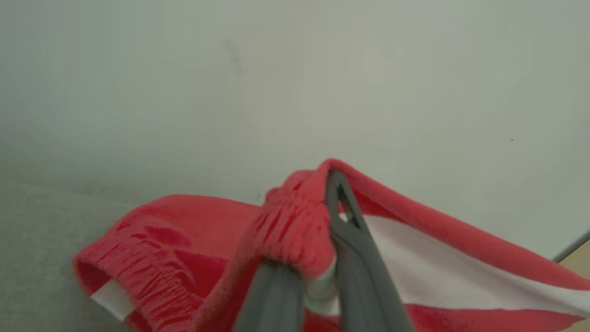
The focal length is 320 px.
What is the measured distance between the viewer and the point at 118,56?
0.965 ft

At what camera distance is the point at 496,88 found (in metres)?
0.459

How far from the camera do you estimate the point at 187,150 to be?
0.379 metres

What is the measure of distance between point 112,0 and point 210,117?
0.145 metres

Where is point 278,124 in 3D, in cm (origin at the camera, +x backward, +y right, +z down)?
(-39.3, -2.2, -5.2)

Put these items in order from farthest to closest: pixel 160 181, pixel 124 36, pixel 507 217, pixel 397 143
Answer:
pixel 507 217 → pixel 397 143 → pixel 160 181 → pixel 124 36

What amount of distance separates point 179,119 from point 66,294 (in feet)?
0.730

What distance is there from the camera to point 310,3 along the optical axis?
310 mm

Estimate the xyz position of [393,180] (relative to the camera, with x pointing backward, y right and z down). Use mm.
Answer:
(-527, 163, 24)

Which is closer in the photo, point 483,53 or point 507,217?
point 483,53

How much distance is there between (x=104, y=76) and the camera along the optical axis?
30.2 cm

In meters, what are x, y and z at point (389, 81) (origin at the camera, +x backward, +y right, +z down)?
(-0.399, 0.122, -0.110)

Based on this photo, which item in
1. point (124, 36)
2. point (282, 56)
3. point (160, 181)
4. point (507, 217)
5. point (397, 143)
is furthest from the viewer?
point (507, 217)

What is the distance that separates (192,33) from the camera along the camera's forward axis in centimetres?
29.9

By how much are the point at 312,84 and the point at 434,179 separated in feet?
1.054

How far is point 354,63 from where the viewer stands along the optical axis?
36.7 cm

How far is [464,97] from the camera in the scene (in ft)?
1.487

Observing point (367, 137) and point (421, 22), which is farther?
point (367, 137)

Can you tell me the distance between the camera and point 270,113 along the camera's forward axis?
379mm

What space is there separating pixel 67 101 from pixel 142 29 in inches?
4.15

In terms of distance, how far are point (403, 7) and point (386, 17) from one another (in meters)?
0.022

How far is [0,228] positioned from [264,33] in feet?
0.844

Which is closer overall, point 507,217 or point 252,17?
point 252,17
